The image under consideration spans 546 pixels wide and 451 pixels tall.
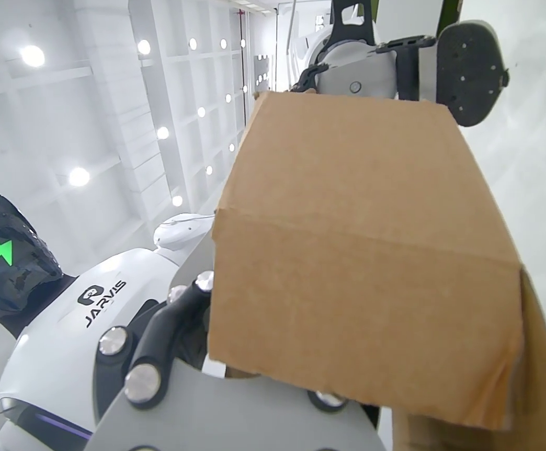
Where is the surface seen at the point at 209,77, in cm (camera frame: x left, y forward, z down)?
(153.7, 560.3, -351.6)

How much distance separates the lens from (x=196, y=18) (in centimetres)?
480.3

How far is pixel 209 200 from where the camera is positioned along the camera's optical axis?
633.3cm

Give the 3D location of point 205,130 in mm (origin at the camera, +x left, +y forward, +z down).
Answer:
(1676, 5788, -2295)

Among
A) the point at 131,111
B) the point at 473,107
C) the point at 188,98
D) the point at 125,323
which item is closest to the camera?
the point at 473,107

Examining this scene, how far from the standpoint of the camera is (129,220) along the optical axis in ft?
15.047

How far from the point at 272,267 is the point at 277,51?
314.04 inches

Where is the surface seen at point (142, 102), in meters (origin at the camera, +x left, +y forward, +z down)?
(2.377, 4.142, -2.214)

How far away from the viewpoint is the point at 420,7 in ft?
2.935

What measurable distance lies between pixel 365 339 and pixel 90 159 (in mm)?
4906

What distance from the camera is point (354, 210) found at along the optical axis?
0.230 feet

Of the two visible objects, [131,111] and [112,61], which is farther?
[131,111]

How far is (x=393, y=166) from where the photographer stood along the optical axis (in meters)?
0.081

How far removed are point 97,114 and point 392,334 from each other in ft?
16.520

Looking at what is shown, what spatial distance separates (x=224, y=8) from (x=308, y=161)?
303.66 inches

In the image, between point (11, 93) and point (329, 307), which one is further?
point (11, 93)

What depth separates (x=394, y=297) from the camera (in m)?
0.065

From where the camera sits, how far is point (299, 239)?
2.59 inches

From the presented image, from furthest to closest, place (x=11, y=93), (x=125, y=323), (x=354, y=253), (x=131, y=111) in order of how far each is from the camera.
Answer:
1. (x=131, y=111)
2. (x=11, y=93)
3. (x=125, y=323)
4. (x=354, y=253)

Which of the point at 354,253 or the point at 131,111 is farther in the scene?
the point at 131,111

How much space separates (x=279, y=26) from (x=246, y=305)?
813.4 centimetres

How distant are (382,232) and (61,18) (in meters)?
5.072

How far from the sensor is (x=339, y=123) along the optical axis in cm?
9.6
